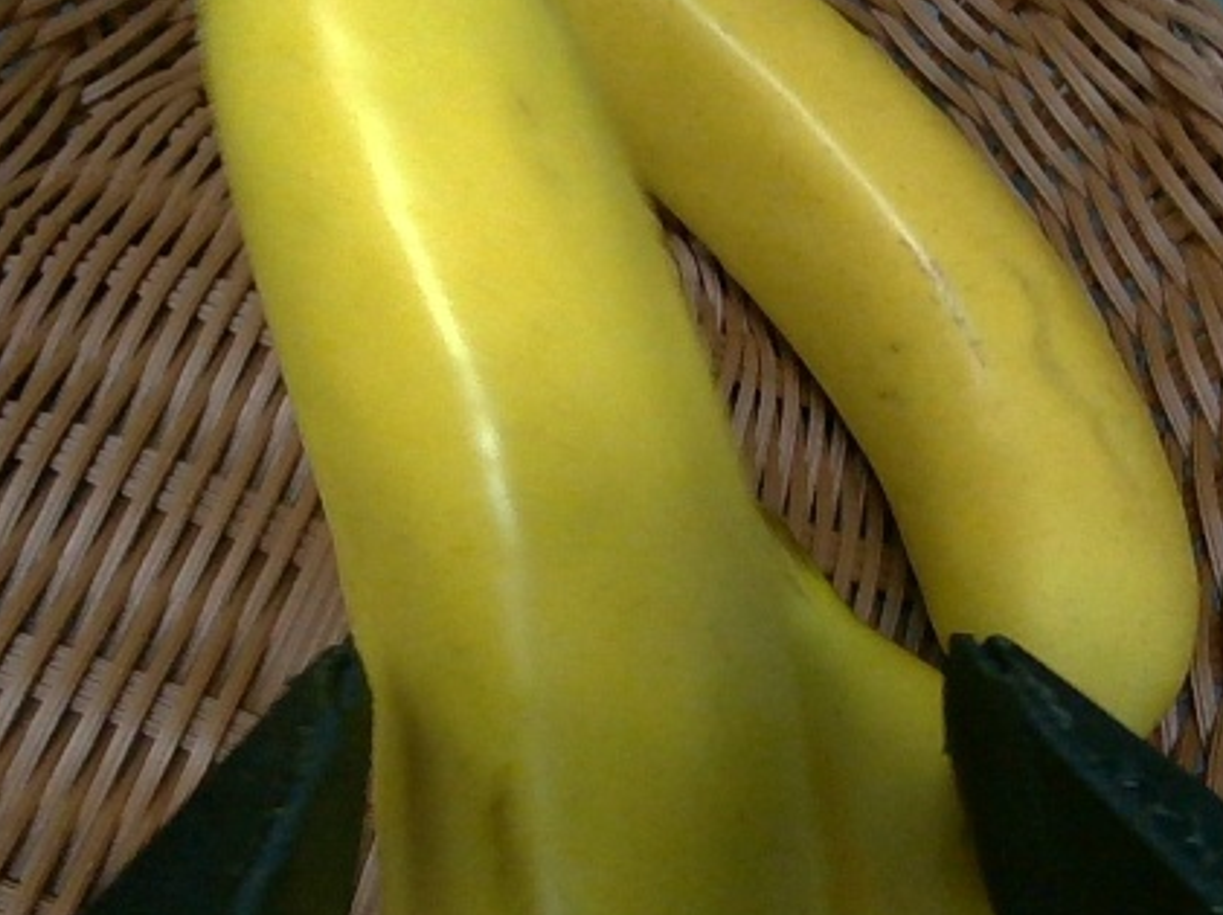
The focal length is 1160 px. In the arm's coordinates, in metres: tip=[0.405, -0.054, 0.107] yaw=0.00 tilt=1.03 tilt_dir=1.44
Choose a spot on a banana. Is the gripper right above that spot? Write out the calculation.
Banana: at (498, 541)
Where the gripper would land: (615, 668)
Offset right in the picture ≈ -0.011 m
Offset up in the picture ≈ 0.010 m
Picture right, in the arm's axes = (cos(yaw), sin(yaw)) = (cos(0.00), sin(0.00)) = (1.000, 0.000)
Picture up, in the arm's axes = (-sin(yaw), cos(yaw)) = (0.000, 1.000)
Move = offset right × picture right + offset up × picture up = -0.011 × (1.000, 0.000) + 0.010 × (0.000, 1.000) = (-0.011, 0.010) m
Target = tip + move = (0.405, -0.054) + (-0.011, 0.010) = (0.394, -0.044) m
Distance to move = √((-0.011)² + 0.010²) = 0.015 m
Lined up (within 0.02 m)? 0.015 < 0.02, so yes
